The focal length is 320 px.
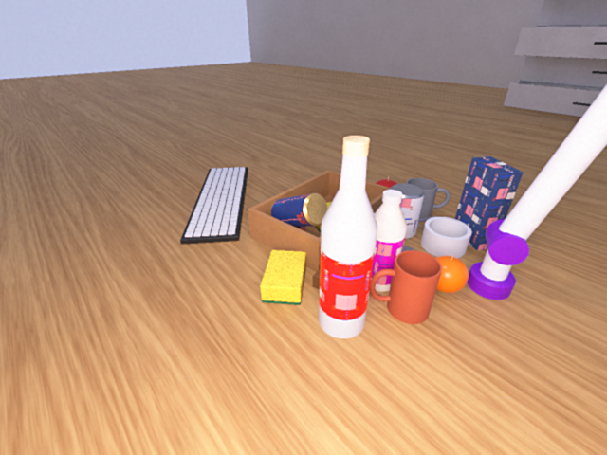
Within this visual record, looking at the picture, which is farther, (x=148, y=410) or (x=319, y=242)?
(x=319, y=242)

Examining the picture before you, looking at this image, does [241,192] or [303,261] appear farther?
[241,192]

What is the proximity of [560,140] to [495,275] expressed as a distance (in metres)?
1.207

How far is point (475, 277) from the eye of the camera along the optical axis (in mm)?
565

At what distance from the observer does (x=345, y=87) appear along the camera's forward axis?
2664mm

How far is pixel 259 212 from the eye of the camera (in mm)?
682

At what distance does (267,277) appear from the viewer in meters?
0.557

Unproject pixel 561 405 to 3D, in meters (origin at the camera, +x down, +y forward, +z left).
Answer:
(0.227, 0.403, -0.330)

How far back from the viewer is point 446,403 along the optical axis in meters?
0.406

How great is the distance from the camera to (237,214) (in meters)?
0.794

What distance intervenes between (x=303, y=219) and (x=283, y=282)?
0.476ft

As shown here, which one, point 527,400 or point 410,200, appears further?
point 410,200

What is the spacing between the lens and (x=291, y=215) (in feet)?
2.139

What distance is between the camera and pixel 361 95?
234.7 cm

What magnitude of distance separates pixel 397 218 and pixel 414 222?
0.212 metres

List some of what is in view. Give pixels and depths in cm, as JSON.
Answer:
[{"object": "can", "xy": [301, 209], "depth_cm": 62.5}, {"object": "keyboard", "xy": [218, 208], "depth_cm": 82.4}, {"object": "box", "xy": [487, 196], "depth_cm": 63.8}, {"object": "sponge", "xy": [284, 278], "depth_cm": 55.4}]

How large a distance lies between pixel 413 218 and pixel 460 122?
1.215 metres

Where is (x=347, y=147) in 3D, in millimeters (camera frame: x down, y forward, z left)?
(-92, 361, -50)
